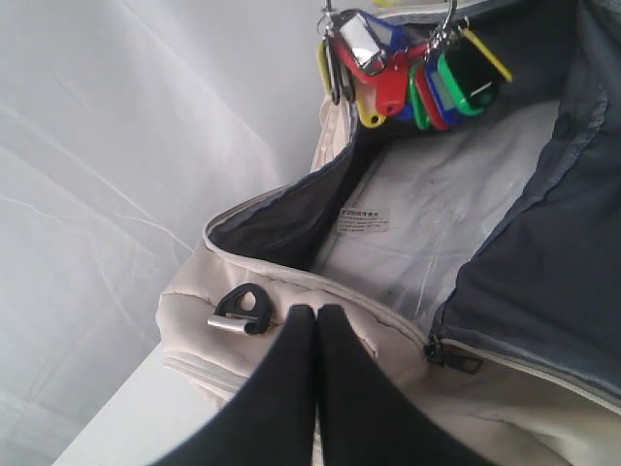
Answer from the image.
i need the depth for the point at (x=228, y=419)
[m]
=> 0.070m
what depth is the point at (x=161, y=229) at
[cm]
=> 76.9cm
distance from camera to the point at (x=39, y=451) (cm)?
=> 74.0cm
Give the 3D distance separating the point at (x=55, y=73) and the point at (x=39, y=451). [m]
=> 0.568m
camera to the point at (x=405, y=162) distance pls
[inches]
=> 19.5in
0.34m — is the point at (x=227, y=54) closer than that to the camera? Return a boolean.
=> false
